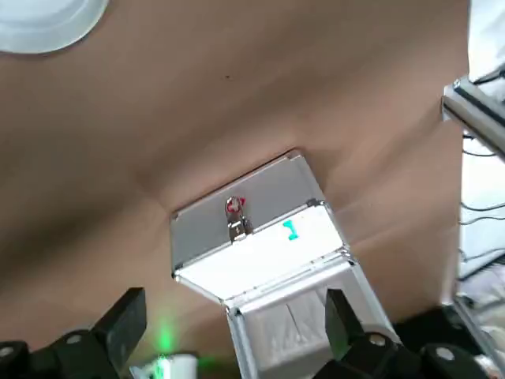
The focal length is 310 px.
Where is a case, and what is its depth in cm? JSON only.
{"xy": [260, 246], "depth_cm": 45.0}
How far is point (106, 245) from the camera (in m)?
0.55
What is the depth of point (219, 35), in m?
0.34
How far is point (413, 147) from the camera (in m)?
0.54
